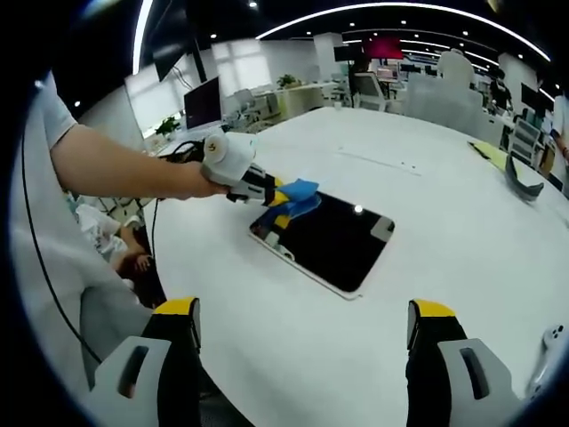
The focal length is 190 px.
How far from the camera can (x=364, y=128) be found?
67.3 centimetres

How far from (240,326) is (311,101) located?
5002 millimetres

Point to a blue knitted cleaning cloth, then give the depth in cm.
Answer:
[295, 196], 35.8 cm

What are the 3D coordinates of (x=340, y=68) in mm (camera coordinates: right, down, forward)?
(1065, -3501, 3269)

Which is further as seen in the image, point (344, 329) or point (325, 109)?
point (325, 109)

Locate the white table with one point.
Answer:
(444, 285)

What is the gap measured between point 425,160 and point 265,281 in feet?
1.721

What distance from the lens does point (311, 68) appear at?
15.471 ft

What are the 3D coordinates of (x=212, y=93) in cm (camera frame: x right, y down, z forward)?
(-39.3, -58.1, 67.7)

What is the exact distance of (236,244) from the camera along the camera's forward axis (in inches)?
13.01

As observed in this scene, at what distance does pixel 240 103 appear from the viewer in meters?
3.689

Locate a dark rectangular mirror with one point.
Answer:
(331, 240)

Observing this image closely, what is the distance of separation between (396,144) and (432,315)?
1.995 feet

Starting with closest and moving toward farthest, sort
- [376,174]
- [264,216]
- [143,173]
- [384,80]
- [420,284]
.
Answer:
[143,173] → [420,284] → [264,216] → [376,174] → [384,80]

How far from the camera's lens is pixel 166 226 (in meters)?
0.424

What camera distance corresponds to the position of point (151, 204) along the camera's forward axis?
56.3 cm

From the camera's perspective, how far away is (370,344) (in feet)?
0.558

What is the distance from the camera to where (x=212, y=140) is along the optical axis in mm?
206

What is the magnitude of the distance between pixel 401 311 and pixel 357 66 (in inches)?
93.39

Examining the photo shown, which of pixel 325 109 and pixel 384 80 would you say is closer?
pixel 325 109
